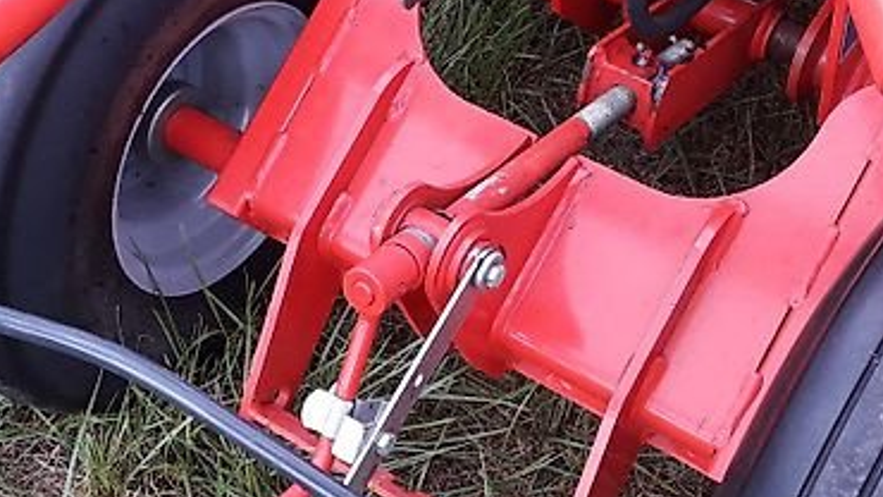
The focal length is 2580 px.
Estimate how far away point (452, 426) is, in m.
1.968
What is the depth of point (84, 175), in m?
1.770
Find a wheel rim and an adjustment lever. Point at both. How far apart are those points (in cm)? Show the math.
Wheel rim: at (180, 185), depth ≈ 194.3 cm
Adjustment lever: at (399, 407), depth ≈ 163.9 cm
Gap in the image plane ≈ 22.4 cm
Depth gap = 194.3 - 163.9 = 30.4 cm
Straight-line distance = sqrt(gap in the image plane^2 + depth gap^2) = sqrt(22.4^2 + 30.4^2) = 37.8 cm
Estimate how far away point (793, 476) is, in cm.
151.0
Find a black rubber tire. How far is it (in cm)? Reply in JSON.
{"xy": [68, 77], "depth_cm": 172.5}
